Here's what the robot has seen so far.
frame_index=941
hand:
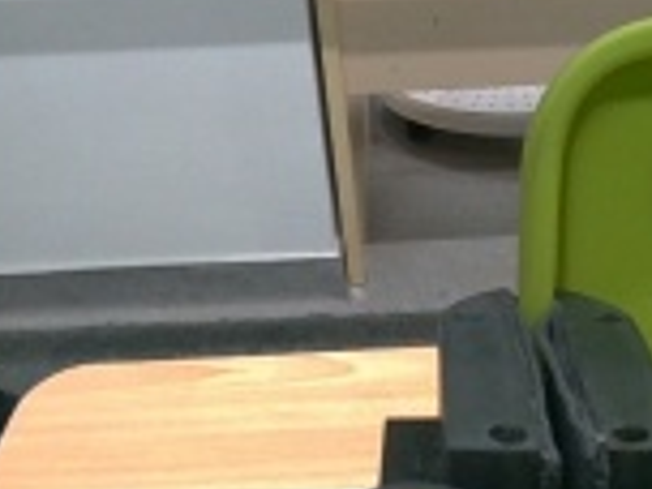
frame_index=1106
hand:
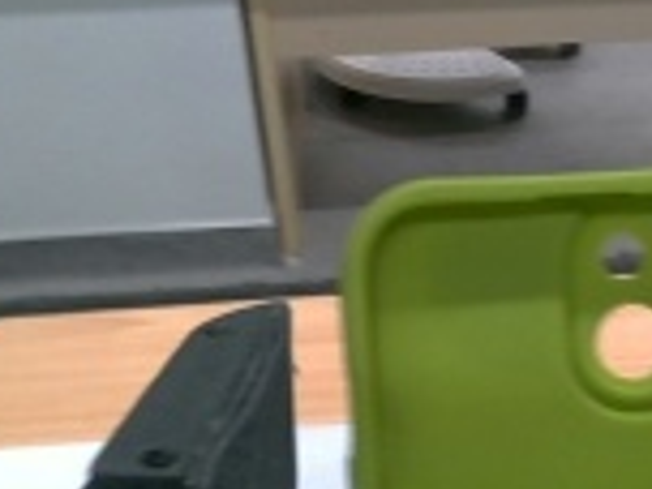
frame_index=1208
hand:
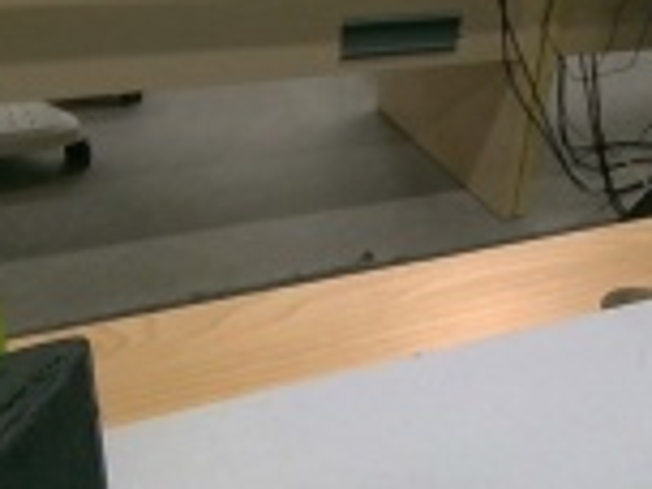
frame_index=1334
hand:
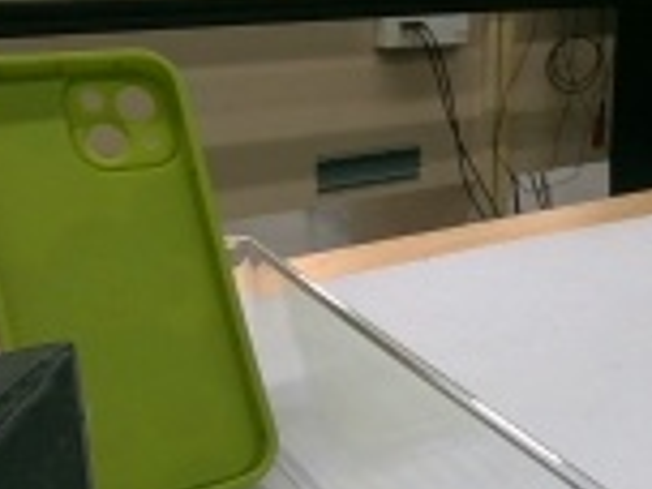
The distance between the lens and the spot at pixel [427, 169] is 1.8 m.
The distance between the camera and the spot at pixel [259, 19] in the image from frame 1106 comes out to 1.3 m.
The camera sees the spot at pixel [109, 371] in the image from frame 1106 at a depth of 0.4 m.
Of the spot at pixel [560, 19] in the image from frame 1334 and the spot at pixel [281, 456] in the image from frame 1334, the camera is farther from the spot at pixel [560, 19] in the image from frame 1334.
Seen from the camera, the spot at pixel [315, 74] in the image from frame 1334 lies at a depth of 1.6 m.
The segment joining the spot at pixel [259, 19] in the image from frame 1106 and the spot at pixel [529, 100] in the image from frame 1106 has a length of 0.8 m.
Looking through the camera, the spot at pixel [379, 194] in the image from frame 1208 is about 1.9 m away.
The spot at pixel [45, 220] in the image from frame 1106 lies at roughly 1.5 m from the camera.
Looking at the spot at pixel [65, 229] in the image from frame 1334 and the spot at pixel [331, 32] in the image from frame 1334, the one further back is the spot at pixel [331, 32] in the image from frame 1334.
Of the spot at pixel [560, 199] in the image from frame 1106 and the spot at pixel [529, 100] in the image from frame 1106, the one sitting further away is the spot at pixel [529, 100] in the image from frame 1106.
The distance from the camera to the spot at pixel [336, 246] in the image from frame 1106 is 1.5 m.
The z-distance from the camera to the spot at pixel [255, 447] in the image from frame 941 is 0.3 m.
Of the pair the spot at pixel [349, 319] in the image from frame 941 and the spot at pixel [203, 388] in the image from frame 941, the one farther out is the spot at pixel [349, 319] in the image from frame 941.
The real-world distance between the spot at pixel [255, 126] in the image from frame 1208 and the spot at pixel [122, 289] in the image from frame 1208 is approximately 0.7 m.
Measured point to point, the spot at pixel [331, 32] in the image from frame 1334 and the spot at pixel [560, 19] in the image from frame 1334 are 0.5 m apart.
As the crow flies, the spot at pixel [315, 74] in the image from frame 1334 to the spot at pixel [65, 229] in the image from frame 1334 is 1.4 m.
